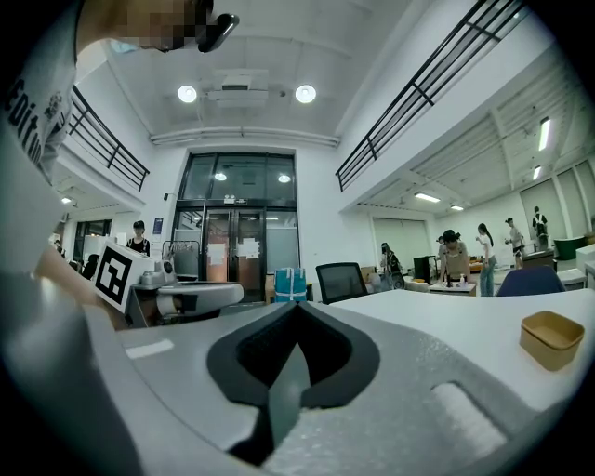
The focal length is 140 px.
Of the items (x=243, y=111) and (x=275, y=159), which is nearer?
(x=243, y=111)

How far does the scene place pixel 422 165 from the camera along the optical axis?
1.96 m

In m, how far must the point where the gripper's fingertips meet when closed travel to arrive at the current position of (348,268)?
1.40

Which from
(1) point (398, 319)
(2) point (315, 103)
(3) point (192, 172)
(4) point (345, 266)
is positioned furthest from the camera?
(3) point (192, 172)

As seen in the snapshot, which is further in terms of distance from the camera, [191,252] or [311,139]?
[311,139]

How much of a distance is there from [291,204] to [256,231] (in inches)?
48.33

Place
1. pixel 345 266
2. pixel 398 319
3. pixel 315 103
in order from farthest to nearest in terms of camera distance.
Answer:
pixel 315 103
pixel 345 266
pixel 398 319

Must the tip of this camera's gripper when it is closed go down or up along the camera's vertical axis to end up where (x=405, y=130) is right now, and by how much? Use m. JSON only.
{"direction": "up", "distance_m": 1.758}

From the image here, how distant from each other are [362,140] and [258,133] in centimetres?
278.2

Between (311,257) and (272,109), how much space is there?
414.8 cm

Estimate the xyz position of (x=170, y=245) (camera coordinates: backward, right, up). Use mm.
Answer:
(-2772, -3136, -303)

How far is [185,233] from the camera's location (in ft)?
10.51

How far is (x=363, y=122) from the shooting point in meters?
2.67

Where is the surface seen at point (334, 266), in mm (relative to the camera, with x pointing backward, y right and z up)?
(-1370, 368, -329)

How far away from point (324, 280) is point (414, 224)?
5.29m

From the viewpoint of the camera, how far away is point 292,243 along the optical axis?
12.201 feet

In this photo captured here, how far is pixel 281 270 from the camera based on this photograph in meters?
2.36

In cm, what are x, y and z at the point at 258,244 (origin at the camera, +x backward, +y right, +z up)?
(-352.8, -99.4, -26.6)

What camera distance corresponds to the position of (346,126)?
338.2 centimetres

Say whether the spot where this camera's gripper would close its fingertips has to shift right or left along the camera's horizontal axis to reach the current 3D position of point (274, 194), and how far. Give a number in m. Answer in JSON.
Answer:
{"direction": "left", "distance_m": 0.639}

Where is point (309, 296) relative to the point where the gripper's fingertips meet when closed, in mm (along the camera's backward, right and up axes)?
(-2817, 257, -1315)

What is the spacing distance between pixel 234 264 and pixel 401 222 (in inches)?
214.98

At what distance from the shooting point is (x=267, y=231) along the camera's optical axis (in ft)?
11.96

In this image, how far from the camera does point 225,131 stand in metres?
3.25

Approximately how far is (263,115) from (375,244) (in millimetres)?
4867

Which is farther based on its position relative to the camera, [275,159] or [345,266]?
[275,159]

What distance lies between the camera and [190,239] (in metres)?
3.20
